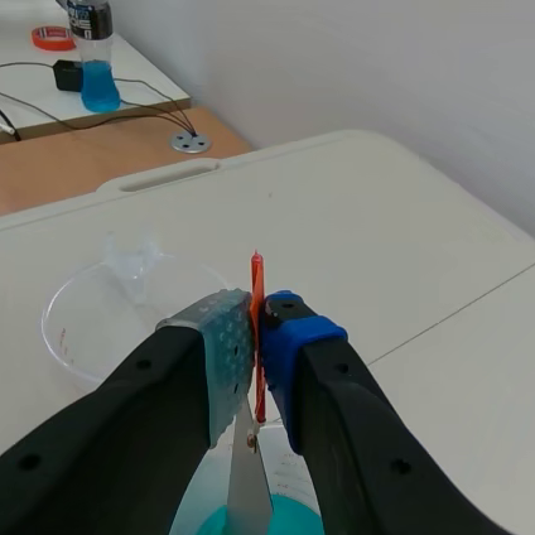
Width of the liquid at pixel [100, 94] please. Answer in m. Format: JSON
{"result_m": 0.059}
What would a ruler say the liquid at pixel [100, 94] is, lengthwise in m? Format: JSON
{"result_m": 0.089}
